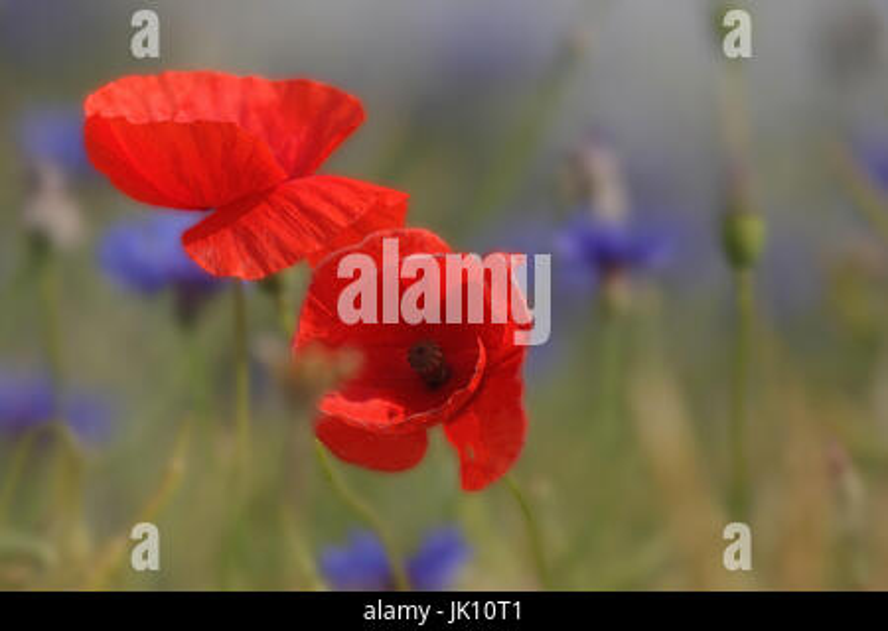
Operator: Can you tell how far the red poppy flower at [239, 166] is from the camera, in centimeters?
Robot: Maybe 60.3 centimeters.
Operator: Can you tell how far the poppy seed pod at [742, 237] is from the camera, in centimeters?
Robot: Maybe 73.9 centimeters.
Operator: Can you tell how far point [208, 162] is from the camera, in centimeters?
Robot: Maybe 60.1 centimeters.
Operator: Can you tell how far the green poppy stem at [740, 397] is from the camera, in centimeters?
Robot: Maybe 74.3 centimeters.
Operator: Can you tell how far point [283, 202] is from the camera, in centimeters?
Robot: Maybe 60.4 centimeters.
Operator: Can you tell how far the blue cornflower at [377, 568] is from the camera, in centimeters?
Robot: Maybe 76.5 centimeters.
